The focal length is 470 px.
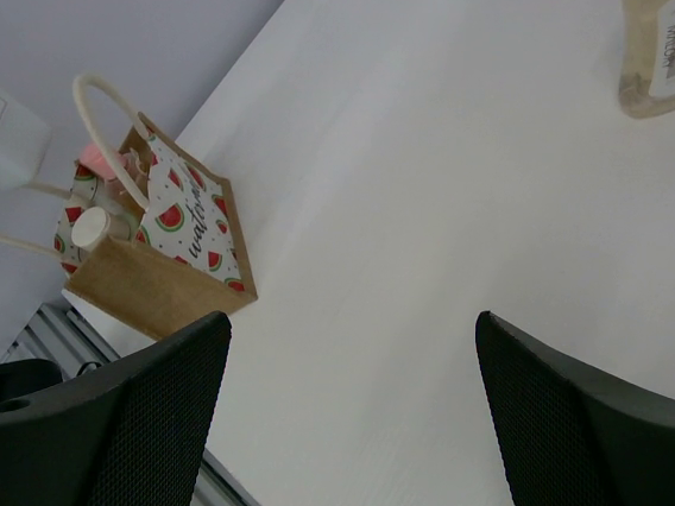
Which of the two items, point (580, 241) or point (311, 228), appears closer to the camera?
point (580, 241)

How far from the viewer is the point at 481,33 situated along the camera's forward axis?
0.590 meters

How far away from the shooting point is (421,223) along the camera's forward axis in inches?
19.56

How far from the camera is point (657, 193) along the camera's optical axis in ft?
1.298

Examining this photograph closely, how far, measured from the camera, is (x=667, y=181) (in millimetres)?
396

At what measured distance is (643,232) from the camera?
1.266 feet

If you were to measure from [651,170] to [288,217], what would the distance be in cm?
39.6

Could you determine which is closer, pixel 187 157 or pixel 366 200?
pixel 366 200

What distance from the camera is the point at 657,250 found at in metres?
0.374

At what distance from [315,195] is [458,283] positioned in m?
0.229

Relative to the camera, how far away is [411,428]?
1.314ft

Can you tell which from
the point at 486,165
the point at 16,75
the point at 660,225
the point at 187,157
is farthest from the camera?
the point at 16,75

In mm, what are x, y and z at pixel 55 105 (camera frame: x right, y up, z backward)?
(-410, 215, -692)

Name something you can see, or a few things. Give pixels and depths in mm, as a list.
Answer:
- amber bottle [673, 46]: 367 mm
- bag [151, 289]: 505 mm

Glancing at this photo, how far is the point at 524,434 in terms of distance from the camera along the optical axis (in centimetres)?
10.1

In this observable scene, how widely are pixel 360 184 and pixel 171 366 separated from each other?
47.6 cm

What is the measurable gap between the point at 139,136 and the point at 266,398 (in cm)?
34.8

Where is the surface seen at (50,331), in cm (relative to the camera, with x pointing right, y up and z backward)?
(-43.7, -12.1, -71.9)
